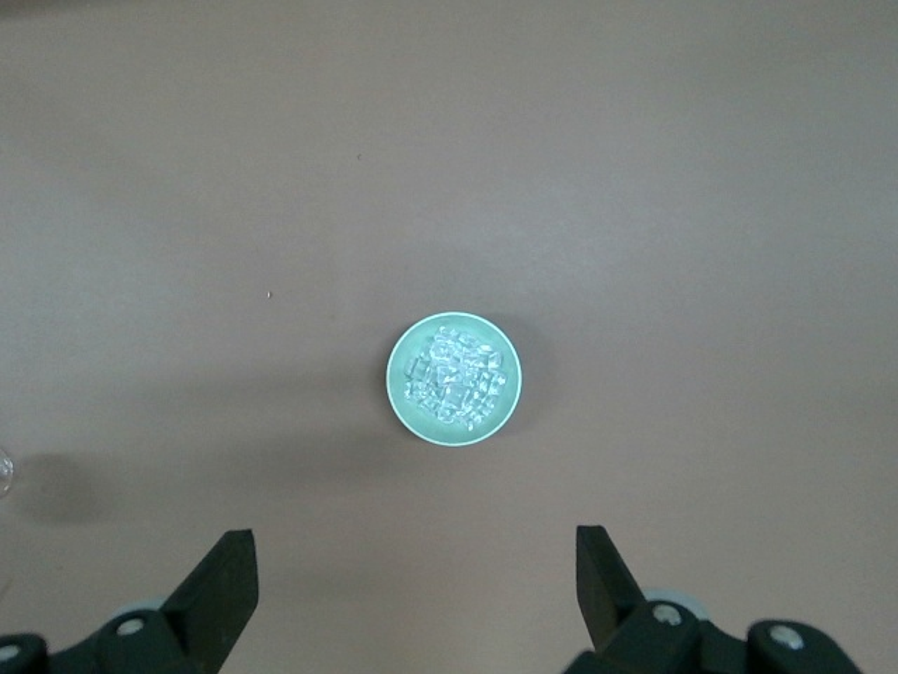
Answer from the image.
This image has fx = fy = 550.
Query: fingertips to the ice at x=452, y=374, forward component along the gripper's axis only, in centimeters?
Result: About 40.6 cm along the axis.
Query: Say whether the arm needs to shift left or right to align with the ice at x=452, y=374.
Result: Going by the photo, right.
